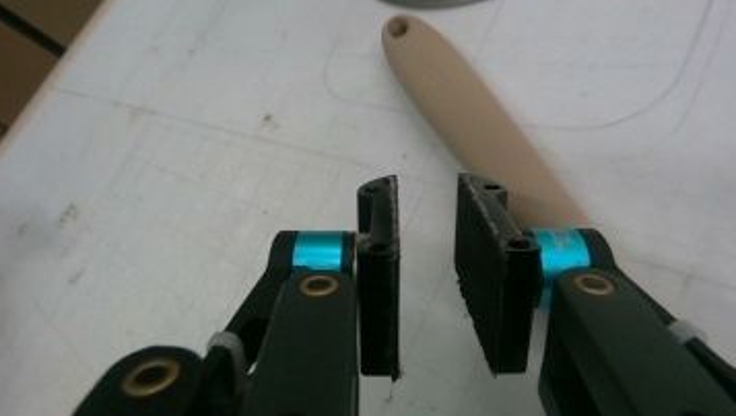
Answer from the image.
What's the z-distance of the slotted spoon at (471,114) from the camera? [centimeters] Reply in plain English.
The depth of the slotted spoon at (471,114) is 14.1 centimeters.
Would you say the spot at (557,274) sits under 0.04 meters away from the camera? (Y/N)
N
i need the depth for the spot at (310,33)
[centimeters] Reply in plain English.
The range from the camera to the spot at (310,33) is 22.3 centimeters.
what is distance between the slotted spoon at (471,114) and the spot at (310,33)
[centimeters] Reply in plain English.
Measured point to point, the slotted spoon at (471,114) and the spot at (310,33) are 11.7 centimeters apart.
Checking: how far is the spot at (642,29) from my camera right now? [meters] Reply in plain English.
The distance from the camera to the spot at (642,29) is 0.131 meters.
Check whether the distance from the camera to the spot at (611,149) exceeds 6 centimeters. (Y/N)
Y
